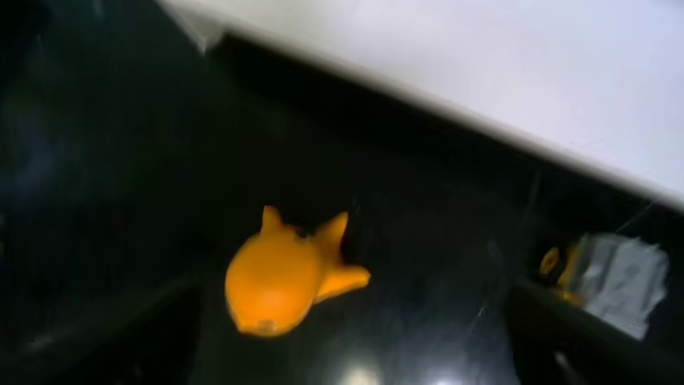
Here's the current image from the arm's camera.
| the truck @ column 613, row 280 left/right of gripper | right |
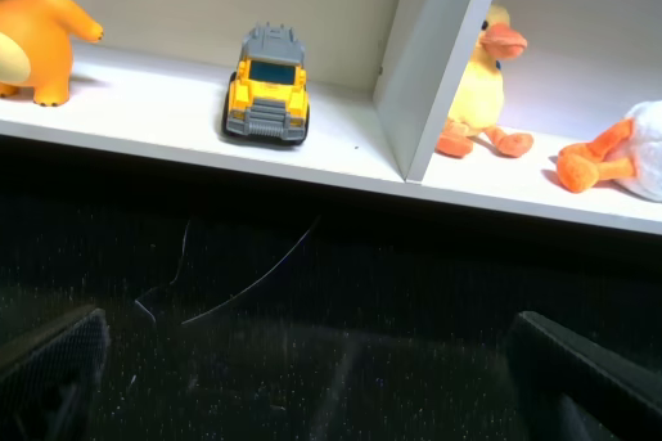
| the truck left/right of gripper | left |
